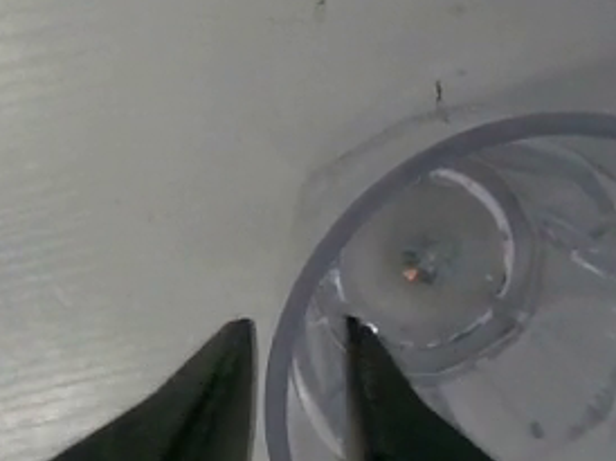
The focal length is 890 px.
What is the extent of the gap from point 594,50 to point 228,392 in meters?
0.137

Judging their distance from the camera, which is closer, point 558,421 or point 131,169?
point 131,169

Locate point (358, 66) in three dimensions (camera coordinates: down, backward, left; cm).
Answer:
(-3.8, -20.5, -1.2)

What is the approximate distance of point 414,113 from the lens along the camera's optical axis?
0.209m

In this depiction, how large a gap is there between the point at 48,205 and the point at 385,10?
0.294ft

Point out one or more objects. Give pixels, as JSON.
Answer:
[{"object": "clear glass", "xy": [581, 286]}]

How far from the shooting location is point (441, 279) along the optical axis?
0.705ft

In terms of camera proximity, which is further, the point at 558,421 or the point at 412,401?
the point at 558,421

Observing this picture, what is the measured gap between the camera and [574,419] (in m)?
0.228

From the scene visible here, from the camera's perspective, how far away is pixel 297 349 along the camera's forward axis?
213mm

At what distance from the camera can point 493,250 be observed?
0.216m

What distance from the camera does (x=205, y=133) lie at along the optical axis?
20.5 centimetres

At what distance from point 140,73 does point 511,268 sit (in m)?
0.100

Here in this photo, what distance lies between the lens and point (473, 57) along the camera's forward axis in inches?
8.16

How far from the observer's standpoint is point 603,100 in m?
0.212

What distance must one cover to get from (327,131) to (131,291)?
6.0 cm

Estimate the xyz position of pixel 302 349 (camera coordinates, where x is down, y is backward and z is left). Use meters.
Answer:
(0.029, -0.213, 0.001)

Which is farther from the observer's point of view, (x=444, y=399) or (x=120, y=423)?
(x=444, y=399)
